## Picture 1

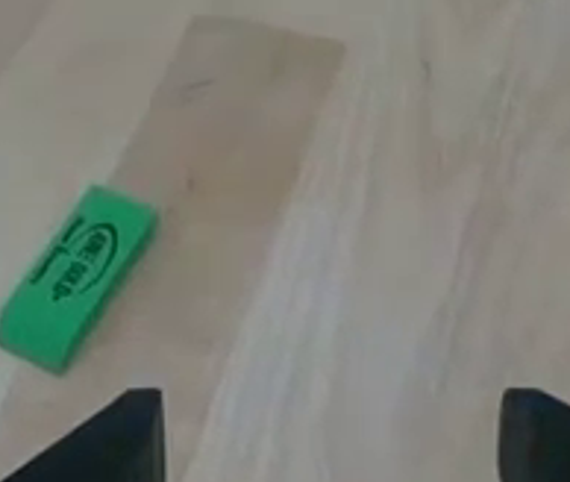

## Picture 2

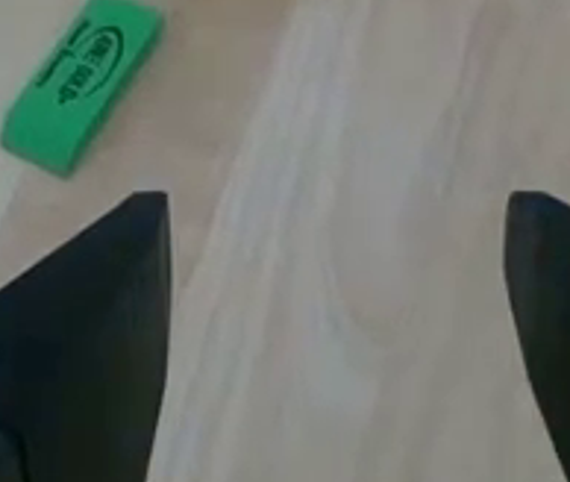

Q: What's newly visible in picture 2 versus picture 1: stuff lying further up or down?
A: down
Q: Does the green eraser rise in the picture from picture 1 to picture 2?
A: yes
